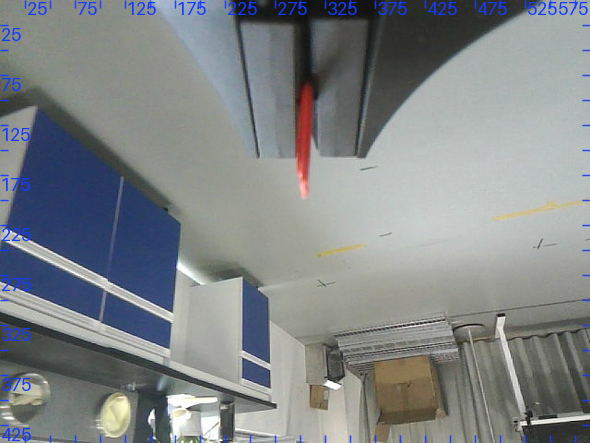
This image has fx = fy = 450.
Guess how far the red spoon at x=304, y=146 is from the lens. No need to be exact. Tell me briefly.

The red spoon at x=304, y=146 sits 0.1 m from the camera.

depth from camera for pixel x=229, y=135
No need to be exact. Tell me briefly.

The scene depth at pixel x=229, y=135 is 1.6 m.

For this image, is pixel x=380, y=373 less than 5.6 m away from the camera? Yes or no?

yes

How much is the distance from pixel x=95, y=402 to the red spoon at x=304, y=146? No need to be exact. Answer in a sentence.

distance from pixel x=95, y=402 to the red spoon at x=304, y=146 is roughly 1.7 m

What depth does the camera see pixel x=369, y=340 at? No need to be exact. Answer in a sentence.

The estimated depth of pixel x=369, y=340 from the camera is 3.8 m.

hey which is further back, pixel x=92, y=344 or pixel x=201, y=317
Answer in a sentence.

When pixel x=92, y=344 and pixel x=201, y=317 are compared by camera distance, the farther is pixel x=201, y=317.

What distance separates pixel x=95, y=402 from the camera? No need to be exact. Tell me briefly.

The range from the camera to pixel x=95, y=402 is 1.5 m.

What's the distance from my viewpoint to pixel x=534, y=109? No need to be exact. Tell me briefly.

By my estimate, pixel x=534, y=109 is 1.6 m from the camera.

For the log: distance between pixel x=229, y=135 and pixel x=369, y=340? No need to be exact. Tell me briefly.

Straight-line distance, pixel x=229, y=135 to pixel x=369, y=340: 2.6 m.

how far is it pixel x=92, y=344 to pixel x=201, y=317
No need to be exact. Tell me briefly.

From pixel x=92, y=344 to pixel x=201, y=317 it is 1.1 m.

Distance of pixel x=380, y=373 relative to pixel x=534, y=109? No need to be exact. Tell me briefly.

From pixel x=534, y=109 to pixel x=380, y=373 it is 2.8 m.

